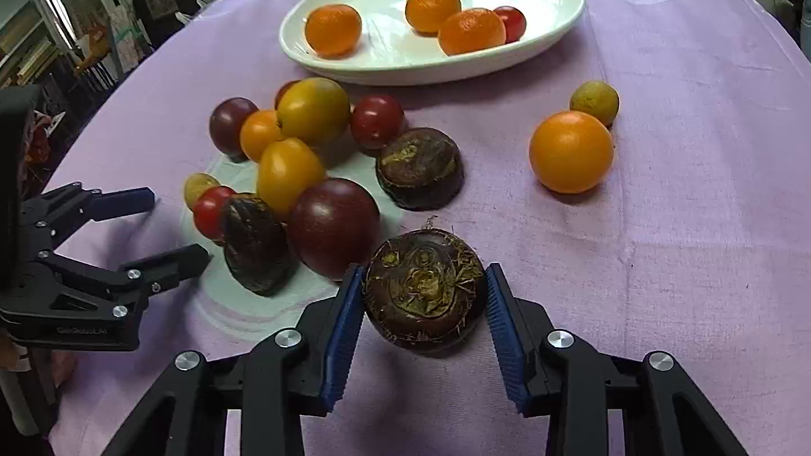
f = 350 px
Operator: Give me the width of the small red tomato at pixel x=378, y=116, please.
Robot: 1.2 inches
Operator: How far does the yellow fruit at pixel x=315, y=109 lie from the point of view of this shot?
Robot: 6.5 inches
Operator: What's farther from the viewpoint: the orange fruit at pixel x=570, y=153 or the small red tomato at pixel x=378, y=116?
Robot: the small red tomato
